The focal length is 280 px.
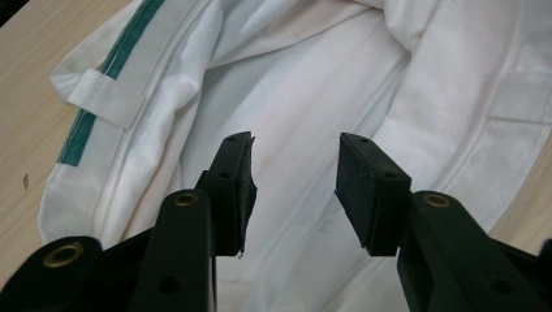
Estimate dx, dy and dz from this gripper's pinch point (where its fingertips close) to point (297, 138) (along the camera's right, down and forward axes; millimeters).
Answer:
(10, -8, 93)

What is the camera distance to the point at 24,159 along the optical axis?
0.260m

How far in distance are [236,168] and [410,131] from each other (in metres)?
0.124

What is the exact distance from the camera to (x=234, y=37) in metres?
0.202

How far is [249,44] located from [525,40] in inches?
6.58

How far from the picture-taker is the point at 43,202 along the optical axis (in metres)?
0.139

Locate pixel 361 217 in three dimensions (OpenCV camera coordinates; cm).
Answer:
(2.7, 2.0, 9.0)

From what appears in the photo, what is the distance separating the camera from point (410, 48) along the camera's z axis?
18.1 centimetres

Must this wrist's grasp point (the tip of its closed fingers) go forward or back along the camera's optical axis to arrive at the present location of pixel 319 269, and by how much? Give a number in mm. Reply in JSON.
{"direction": "forward", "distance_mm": 31}

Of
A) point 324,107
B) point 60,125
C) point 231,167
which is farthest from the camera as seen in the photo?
point 60,125

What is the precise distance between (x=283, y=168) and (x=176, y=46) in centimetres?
11.0

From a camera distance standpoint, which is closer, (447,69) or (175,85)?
(447,69)

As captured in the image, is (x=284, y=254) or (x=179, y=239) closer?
(x=179, y=239)

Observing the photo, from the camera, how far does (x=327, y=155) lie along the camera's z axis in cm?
19.1

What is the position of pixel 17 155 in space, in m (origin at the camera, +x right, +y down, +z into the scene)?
(-0.243, -0.001, 0.264)

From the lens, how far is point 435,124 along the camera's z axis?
0.161m

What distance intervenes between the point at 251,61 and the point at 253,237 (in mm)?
140

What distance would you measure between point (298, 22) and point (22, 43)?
32.3 cm

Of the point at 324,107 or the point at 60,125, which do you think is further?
the point at 60,125

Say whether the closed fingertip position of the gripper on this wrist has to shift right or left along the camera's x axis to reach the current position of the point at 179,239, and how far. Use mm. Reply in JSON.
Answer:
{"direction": "left", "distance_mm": 26}

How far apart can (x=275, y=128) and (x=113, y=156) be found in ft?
0.350

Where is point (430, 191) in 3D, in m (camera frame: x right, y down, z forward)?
(0.044, 0.010, 0.080)

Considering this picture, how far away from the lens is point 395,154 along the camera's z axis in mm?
165

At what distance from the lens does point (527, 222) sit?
0.509 feet

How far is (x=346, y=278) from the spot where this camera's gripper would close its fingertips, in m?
0.078

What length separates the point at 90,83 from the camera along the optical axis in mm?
159

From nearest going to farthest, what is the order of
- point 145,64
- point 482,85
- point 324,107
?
point 482,85, point 145,64, point 324,107
